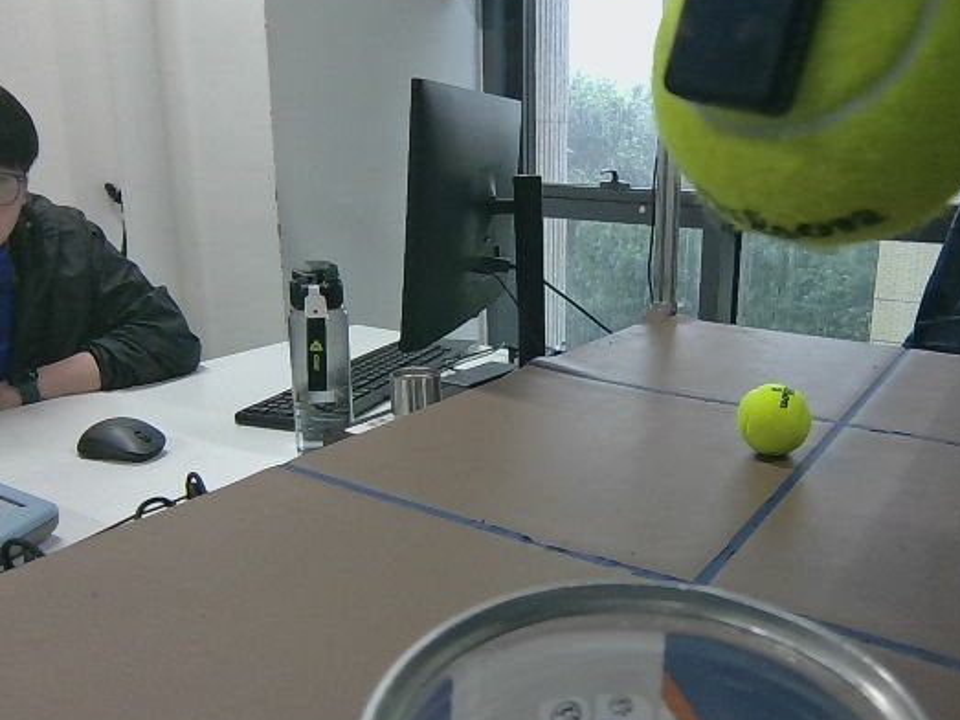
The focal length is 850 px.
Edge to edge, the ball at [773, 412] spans 6.3 cm.
